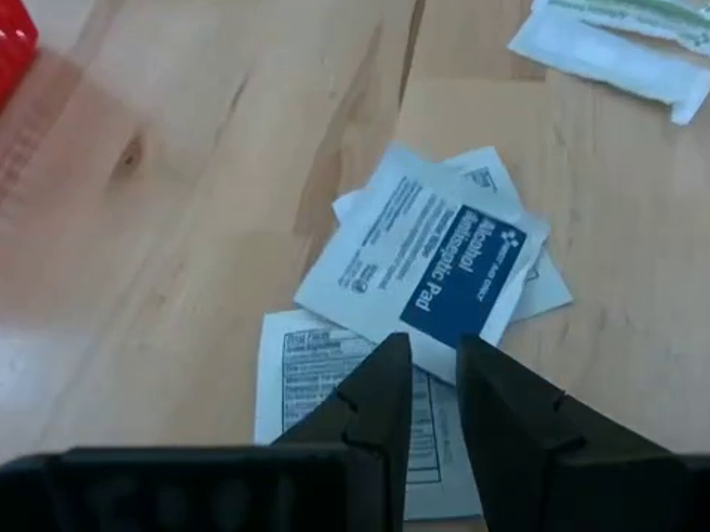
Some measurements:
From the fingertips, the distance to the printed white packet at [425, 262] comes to 25 millimetres.
